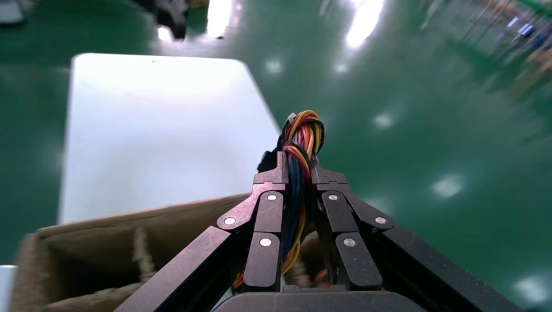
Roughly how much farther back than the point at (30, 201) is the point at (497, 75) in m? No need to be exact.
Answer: 2.7 m
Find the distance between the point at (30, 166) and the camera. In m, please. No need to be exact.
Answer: 1.2 m
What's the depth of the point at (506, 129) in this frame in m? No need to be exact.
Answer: 2.8 m
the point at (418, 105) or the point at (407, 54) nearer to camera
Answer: the point at (418, 105)
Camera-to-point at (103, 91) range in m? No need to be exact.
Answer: 0.8 m
